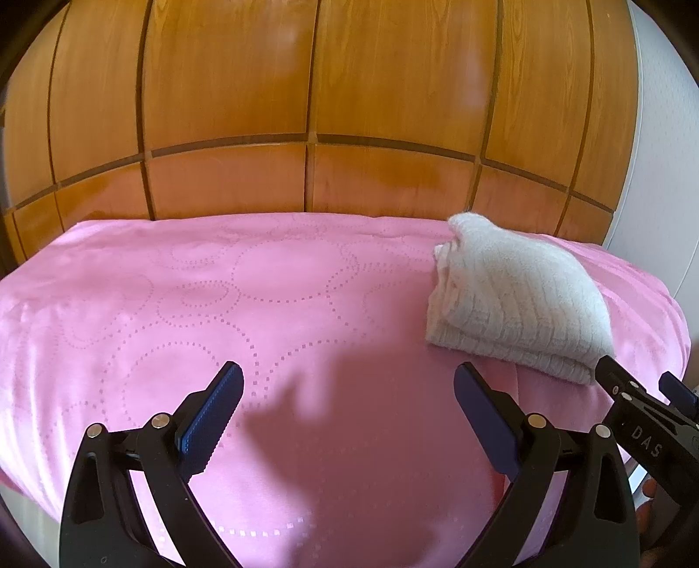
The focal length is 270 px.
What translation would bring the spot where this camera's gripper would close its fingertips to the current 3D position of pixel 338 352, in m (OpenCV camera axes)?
(-0.009, 0.016, 0.089)

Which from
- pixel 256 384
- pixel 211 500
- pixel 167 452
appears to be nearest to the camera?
pixel 167 452

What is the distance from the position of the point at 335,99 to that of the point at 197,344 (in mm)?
473

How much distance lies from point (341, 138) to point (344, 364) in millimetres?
443

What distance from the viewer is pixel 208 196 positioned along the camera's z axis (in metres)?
0.497

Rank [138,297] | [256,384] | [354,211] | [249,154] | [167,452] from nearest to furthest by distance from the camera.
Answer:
1. [167,452]
2. [256,384]
3. [138,297]
4. [249,154]
5. [354,211]

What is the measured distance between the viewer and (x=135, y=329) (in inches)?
8.24

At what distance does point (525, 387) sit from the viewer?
0.637 feet

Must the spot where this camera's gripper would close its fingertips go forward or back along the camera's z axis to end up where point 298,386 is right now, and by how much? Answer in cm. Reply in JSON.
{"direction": "forward", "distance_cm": 6.2}

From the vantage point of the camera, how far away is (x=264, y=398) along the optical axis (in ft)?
0.592

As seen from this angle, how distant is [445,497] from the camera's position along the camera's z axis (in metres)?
0.128

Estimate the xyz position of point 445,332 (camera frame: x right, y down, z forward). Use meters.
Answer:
(0.079, 0.035, 0.214)

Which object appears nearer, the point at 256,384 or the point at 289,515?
the point at 289,515

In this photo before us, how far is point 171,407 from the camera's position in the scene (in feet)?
0.516

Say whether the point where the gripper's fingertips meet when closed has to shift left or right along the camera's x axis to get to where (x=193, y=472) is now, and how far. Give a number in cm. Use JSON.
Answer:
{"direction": "left", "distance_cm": 4.6}

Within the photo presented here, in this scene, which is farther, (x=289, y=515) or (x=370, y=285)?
(x=370, y=285)

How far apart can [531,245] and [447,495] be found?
28.1cm

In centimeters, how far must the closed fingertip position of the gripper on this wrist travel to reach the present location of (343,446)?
7.4

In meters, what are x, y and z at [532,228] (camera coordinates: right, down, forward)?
(0.531, -0.182, 0.640)

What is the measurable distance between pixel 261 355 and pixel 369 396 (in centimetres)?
9.4

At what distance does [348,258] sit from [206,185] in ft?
1.233

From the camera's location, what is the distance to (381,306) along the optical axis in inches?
10.69

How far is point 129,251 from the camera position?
0.347 m

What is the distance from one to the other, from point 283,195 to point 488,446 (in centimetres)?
55.2

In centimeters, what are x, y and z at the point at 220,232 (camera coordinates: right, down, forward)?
(-22.7, -10.3, 42.5)

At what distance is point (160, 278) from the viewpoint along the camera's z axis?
0.293 metres

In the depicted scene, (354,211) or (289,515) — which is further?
(354,211)
